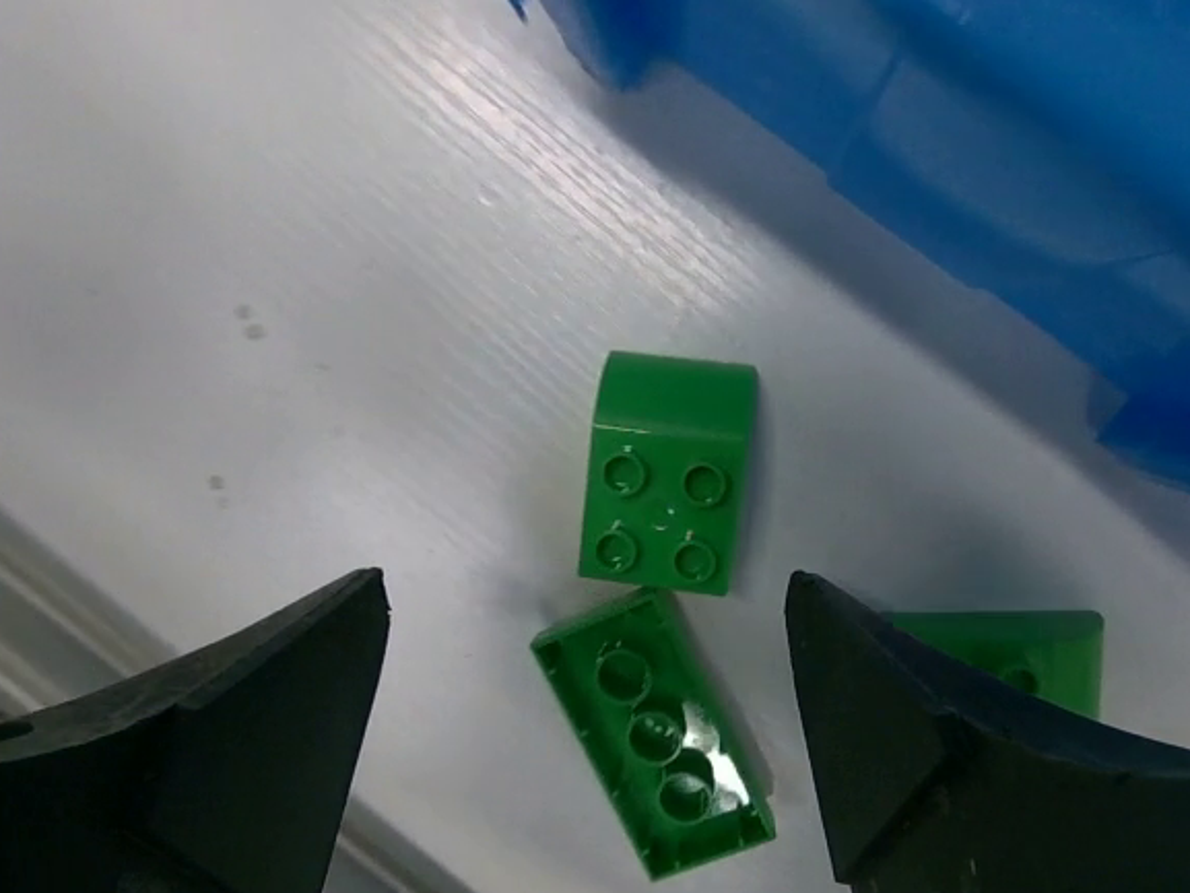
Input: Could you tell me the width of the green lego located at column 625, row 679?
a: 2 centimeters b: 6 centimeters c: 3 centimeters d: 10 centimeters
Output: c
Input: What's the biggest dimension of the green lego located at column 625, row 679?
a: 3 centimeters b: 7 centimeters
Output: b
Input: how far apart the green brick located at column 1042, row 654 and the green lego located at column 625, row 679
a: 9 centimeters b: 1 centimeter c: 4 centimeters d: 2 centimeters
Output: a
